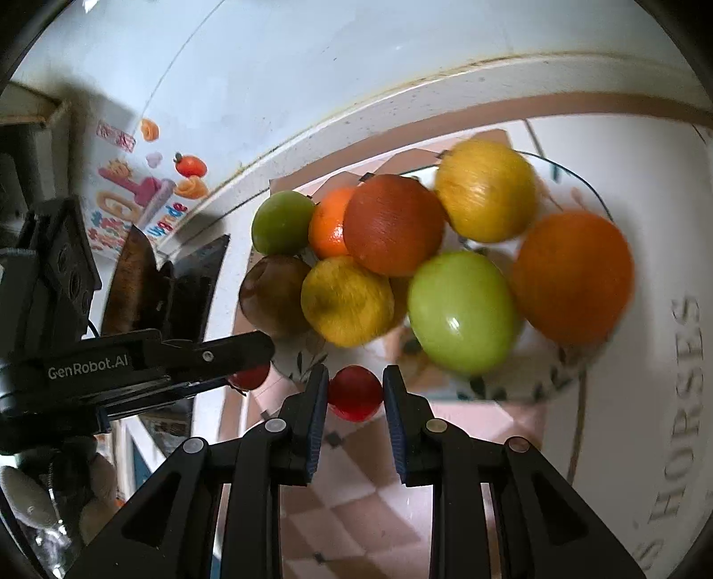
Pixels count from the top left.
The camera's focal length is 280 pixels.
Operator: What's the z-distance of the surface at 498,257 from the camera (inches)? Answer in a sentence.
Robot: From the lens, the surface at 498,257 is about 6.0 inches away.
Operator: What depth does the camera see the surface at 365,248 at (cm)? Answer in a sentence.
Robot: The estimated depth of the surface at 365,248 from the camera is 13.7 centimeters.
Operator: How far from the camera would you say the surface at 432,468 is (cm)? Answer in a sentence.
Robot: The surface at 432,468 is at a depth of 6.2 centimeters.
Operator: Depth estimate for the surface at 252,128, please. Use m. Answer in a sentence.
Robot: Measured from the camera, the surface at 252,128 is 0.273 meters away.
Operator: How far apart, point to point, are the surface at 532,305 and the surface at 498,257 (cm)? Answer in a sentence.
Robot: From the surface at 532,305 to the surface at 498,257 it is 6.0 centimeters.
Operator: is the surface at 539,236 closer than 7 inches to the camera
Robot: yep
